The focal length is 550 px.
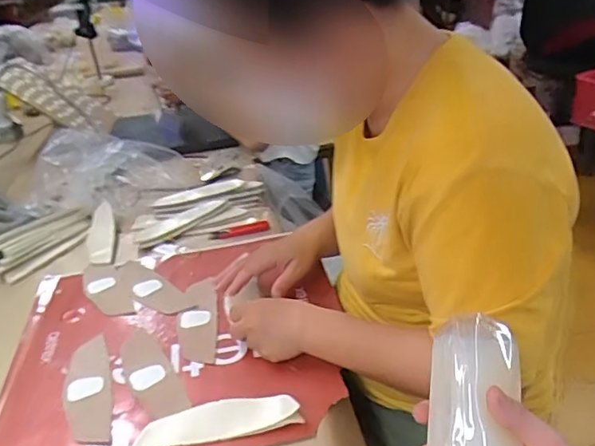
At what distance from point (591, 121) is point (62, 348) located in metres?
1.96

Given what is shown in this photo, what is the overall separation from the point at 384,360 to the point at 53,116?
1.06m

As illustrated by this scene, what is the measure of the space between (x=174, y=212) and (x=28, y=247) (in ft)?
0.78

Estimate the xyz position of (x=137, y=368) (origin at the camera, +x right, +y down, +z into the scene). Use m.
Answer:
(-0.188, 0.172, 0.652)

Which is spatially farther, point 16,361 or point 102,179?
point 102,179

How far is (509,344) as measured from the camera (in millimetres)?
376

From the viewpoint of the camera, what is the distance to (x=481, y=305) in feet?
1.61

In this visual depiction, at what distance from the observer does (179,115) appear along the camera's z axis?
4.437ft

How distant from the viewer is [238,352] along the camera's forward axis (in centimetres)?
65.9

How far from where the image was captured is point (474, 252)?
483 mm

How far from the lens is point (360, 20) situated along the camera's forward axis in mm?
607

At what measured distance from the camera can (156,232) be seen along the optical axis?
93.0 centimetres

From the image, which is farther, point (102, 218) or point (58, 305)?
point (102, 218)

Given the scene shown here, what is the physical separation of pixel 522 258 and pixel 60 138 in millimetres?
867

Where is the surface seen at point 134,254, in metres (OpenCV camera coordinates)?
(-0.256, 0.050, 0.878)

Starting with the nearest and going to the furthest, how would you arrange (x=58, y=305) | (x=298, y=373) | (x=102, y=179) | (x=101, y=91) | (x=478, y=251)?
(x=478, y=251) → (x=298, y=373) → (x=58, y=305) → (x=102, y=179) → (x=101, y=91)

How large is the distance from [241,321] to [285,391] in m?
0.09

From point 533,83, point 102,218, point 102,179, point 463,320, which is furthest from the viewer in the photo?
point 533,83

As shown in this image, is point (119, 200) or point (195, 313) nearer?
point (195, 313)

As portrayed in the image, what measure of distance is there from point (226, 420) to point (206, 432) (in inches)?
0.88

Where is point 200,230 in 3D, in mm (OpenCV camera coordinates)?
(-160, 14, 921)

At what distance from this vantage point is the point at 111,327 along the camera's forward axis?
713 millimetres

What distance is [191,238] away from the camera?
910 millimetres
